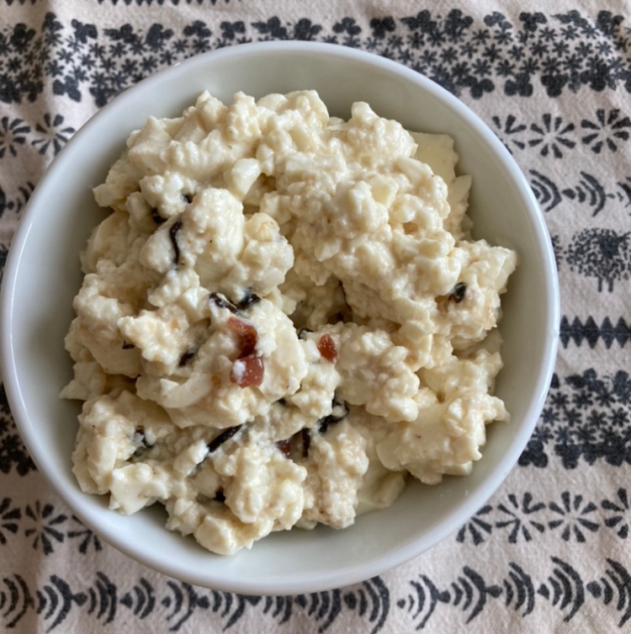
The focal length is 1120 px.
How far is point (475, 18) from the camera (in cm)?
33.4
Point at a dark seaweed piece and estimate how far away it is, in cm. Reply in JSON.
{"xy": [175, 239], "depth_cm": 25.9}
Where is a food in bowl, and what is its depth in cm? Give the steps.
Location: (281, 320)
Edges: (133, 512), (416, 135)
Size in the image = sqrt((416 - 133)^2 + (512 - 135)^2) = 471 px
Actual size: about 11.2 cm
Depth = focal length * actual size / size in the image = 1120 * 11.2 / 471 = 26.6 cm
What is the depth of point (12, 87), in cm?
33.3
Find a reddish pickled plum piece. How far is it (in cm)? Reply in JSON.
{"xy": [244, 336], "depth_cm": 25.3}
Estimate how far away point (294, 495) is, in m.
0.262
